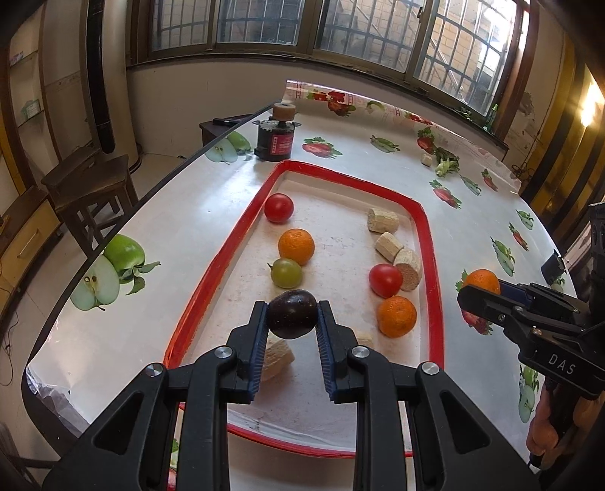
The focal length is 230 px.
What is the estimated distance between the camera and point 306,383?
15.6 cm

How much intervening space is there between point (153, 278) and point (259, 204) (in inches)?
5.36

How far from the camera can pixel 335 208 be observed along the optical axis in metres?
0.293

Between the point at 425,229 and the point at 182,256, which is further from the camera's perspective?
the point at 425,229

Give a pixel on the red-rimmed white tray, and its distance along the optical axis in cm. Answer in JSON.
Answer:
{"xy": [432, 273], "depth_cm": 21.6}

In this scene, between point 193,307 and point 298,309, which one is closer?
point 298,309

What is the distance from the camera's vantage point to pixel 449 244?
0.952 ft

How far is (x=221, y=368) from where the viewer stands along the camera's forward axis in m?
0.071

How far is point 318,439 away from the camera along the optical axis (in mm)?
127

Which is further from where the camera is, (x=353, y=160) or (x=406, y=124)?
(x=406, y=124)

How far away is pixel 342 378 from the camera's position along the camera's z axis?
0.071m

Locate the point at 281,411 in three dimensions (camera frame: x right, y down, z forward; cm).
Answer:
(-0.7, 12.0, 13.9)

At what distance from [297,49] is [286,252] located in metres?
1.460

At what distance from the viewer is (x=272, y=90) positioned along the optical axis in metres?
1.178

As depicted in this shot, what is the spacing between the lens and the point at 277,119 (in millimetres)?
310

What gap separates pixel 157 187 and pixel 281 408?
10.54 inches

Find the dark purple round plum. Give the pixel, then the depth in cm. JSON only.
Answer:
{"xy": [292, 314], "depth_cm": 10.9}

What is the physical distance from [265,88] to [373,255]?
136.9 centimetres

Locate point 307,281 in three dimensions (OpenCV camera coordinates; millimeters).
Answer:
(16, 32, 217)
